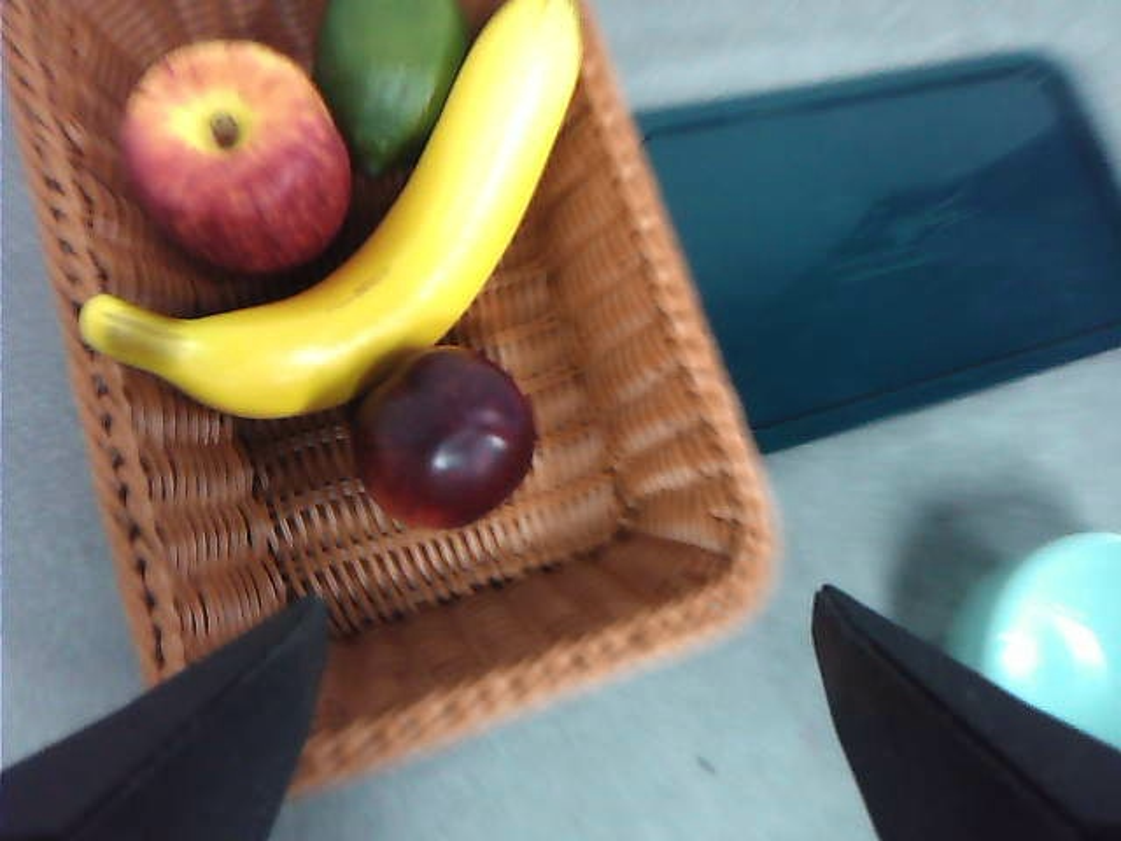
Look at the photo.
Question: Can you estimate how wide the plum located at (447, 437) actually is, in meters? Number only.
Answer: 0.059

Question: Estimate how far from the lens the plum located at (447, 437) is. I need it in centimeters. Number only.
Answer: 24.4

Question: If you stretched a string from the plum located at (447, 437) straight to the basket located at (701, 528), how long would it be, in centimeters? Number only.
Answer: 9.6

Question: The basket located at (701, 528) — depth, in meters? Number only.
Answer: 0.278

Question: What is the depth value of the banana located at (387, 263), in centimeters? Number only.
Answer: 27.6

